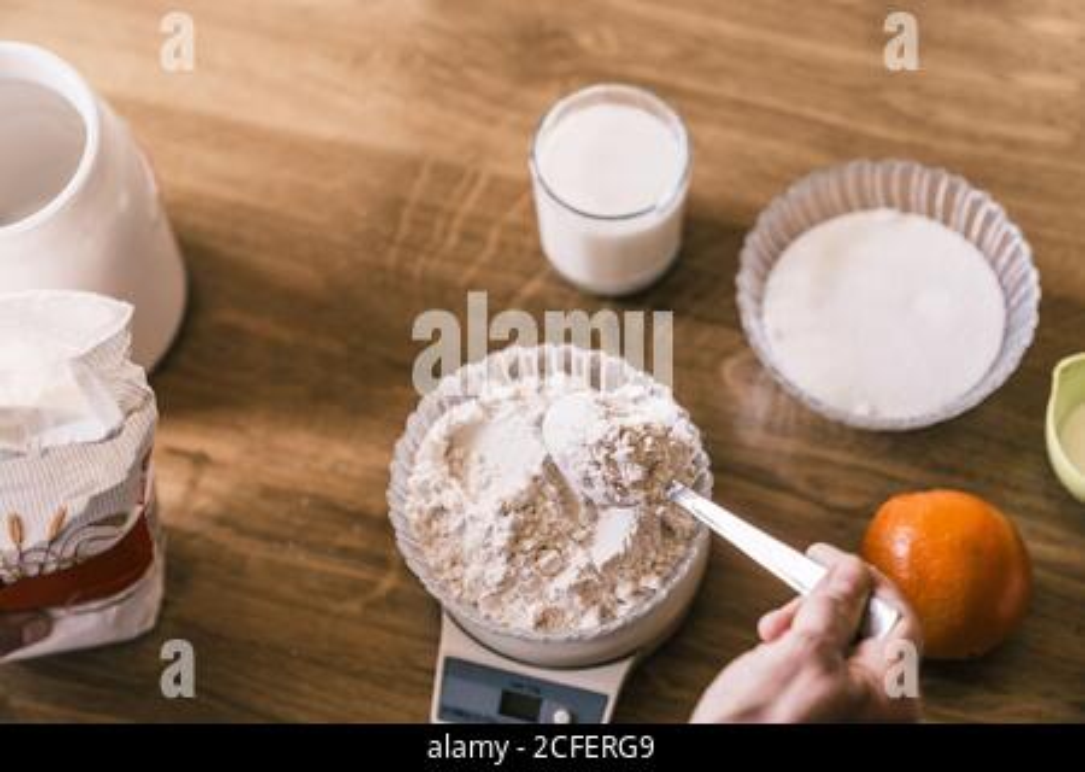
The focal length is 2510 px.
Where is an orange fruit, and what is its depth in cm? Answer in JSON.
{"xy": [953, 568], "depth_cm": 110.1}
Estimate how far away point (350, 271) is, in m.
1.23
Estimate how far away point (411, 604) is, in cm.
117.1
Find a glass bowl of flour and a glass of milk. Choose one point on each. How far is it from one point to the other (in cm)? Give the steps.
Glass bowl of flour: at (541, 517), depth ≈ 108.5 cm
Glass of milk: at (611, 186), depth ≈ 118.4 cm
Offset in the image plane ≈ 15.4 cm
Depth offset = 118.4 - 108.5 = 9.9 cm
Total distance = √(offset in the image plane² + depth offset²) = √(15.4² + 9.9²) = 18.3 cm
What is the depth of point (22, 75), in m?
1.12
